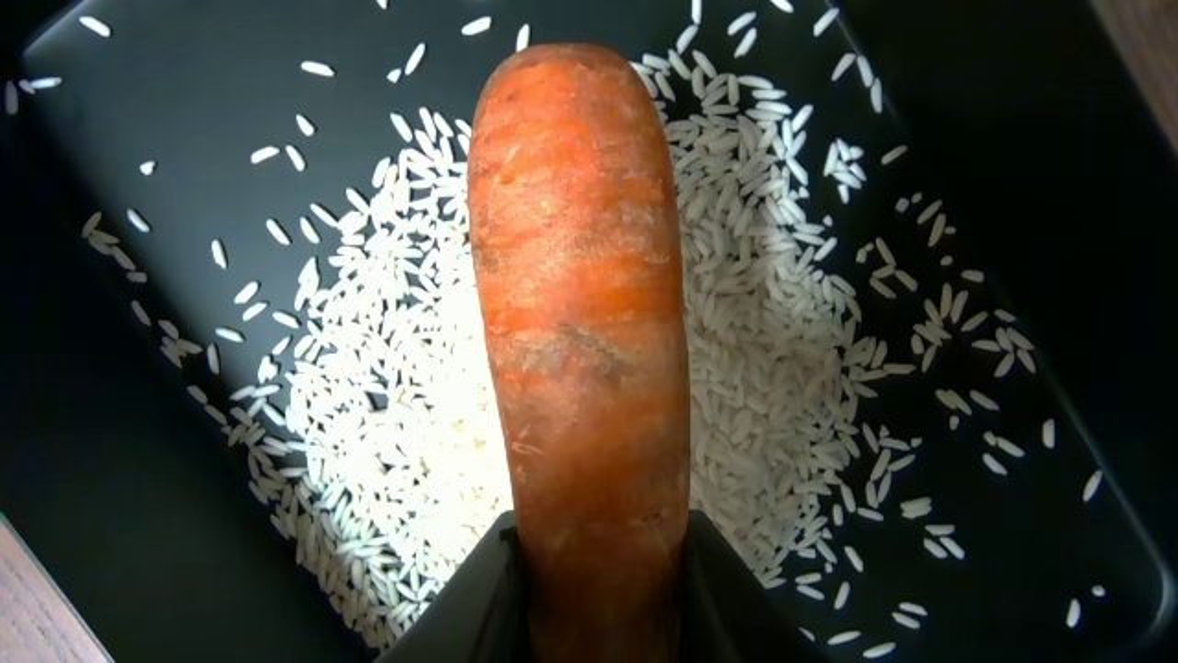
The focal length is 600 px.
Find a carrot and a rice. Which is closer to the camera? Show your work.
Carrot: pixel (580, 293), depth ≈ 7.3 cm
Rice: pixel (773, 369), depth ≈ 12.8 cm
Depths: 7.3 < 12.8
Answer: carrot
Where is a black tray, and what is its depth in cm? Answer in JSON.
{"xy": [111, 459], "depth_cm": 12.1}
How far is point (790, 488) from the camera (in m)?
0.13
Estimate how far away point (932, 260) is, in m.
0.12
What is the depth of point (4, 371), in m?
0.11
